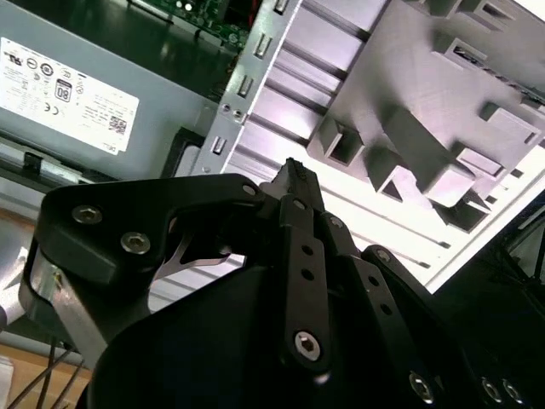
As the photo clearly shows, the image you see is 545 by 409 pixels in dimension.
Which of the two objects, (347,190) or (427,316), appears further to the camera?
(347,190)

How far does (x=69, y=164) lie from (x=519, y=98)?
0.404m

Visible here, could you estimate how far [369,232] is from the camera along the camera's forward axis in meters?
0.433

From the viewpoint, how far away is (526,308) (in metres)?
1.536

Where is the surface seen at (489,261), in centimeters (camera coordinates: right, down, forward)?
(86.0, 23.4, 131.9)

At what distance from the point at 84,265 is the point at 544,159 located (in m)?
0.462

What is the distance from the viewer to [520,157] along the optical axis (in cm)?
36.4

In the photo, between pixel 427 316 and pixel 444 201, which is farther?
pixel 444 201

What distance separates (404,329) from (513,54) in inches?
13.59

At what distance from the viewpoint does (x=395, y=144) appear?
0.324 metres

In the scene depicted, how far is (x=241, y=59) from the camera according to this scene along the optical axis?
17.1 cm

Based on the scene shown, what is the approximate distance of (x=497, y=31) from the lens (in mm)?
303

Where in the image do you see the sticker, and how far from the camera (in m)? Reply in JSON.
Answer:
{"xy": [65, 94], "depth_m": 0.197}

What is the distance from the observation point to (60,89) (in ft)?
0.642

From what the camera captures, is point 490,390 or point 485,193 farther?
point 485,193

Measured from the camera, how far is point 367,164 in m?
0.376

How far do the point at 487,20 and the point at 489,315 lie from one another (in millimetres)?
1712

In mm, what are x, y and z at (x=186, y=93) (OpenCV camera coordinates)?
(-49, -62, 194)
